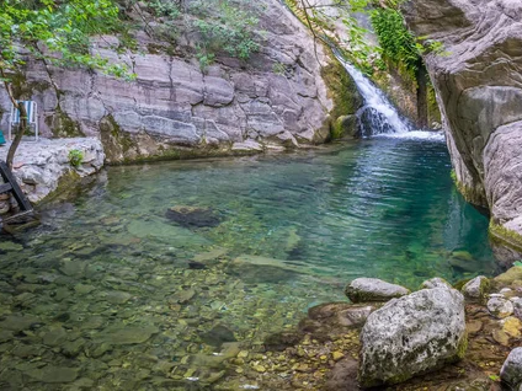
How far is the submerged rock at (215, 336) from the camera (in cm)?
416.8
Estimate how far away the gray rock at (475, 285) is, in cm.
421.1
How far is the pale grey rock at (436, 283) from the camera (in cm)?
428.5
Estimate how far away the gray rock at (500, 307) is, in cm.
381.2
